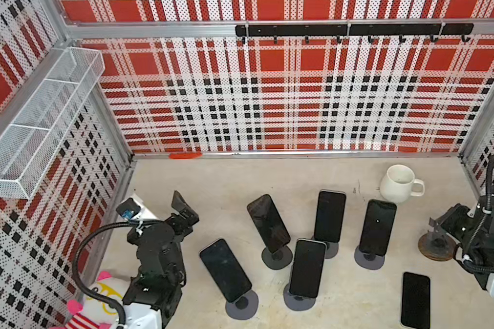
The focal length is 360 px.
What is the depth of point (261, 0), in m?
0.865
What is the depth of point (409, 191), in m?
1.090
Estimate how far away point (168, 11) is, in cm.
89.3
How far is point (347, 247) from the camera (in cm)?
102.6
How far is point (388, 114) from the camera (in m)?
1.173
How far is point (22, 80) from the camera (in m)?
0.786
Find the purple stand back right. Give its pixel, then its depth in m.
(367, 260), 0.973 m
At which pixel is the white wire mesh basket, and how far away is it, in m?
(15, 165), 0.695 m
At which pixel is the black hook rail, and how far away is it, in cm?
(306, 31), 89.0 cm
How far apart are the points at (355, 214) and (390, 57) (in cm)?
46.0
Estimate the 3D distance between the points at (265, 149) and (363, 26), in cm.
53.2
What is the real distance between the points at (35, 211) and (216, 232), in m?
0.440
